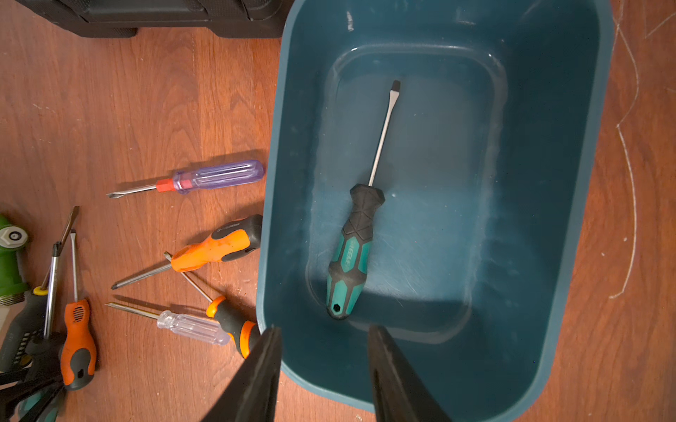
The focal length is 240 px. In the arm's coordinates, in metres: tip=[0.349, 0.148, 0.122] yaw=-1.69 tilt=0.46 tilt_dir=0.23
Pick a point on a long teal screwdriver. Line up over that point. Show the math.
Long teal screwdriver: pixel (346, 280)
Spot straight below the gripper: (349, 279)
Gap right in the image ≈ -0.002 m
Gap up in the image ≈ -0.001 m
Image right, in the arm's axes = (cos(yaw), sin(yaw)) = (cos(-1.69), sin(-1.69)) = (-0.119, -0.993)
Image up, in the arm's axes = (-sin(yaw), cos(yaw)) = (0.993, -0.119)
Move = gap right × image right + gap up × image up = -0.002 × (-0.119, -0.993) + (-0.001) × (0.993, -0.119) = (-0.001, 0.002) m
Goal = tip + move = (0.349, 0.148) + (-0.001, 0.002) = (0.348, 0.150) m
Distance to move = √((-0.001)² + 0.002²) = 0.002 m
Already lined up (within 0.02 m)? 0.002 < 0.02, so yes
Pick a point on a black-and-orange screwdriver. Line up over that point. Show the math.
Black-and-orange screwdriver: pixel (243, 330)
Spot straight below the gripper: (349, 279)
Gap right in the image ≈ -0.093 m
Gap up in the image ≈ -0.052 m
Image right, in the arm's axes = (cos(yaw), sin(yaw)) = (cos(-1.69), sin(-1.69)) = (-0.119, -0.993)
Image up, in the arm's axes = (-sin(yaw), cos(yaw)) = (0.993, -0.119)
Move = gap right × image right + gap up × image up = -0.093 × (-0.119, -0.993) + (-0.052) × (0.993, -0.119) = (-0.041, 0.099) m
Goal = tip + move = (0.349, 0.148) + (-0.041, 0.099) = (0.308, 0.247) m
Distance to move = √((-0.041)² + 0.099²) = 0.107 m
Already lined up (within 0.02 m)? 0.107 ≥ 0.02, so no
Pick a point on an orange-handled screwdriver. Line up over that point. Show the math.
Orange-handled screwdriver: pixel (78, 355)
Spot straight below the gripper: (349, 279)
Gap right in the image ≈ -0.282 m
Gap up in the image ≈ -0.099 m
Image right, in the arm's axes = (cos(yaw), sin(yaw)) = (cos(-1.69), sin(-1.69)) = (-0.119, -0.993)
Image up, in the arm's axes = (-sin(yaw), cos(yaw)) = (0.993, -0.119)
Move = gap right × image right + gap up × image up = -0.282 × (-0.119, -0.993) + (-0.099) × (0.993, -0.119) = (-0.065, 0.292) m
Goal = tip + move = (0.349, 0.148) + (-0.065, 0.292) = (0.284, 0.440) m
Distance to move = √((-0.065)² + 0.292²) = 0.299 m
Already lined up (within 0.02 m)? 0.299 ≥ 0.02, so no
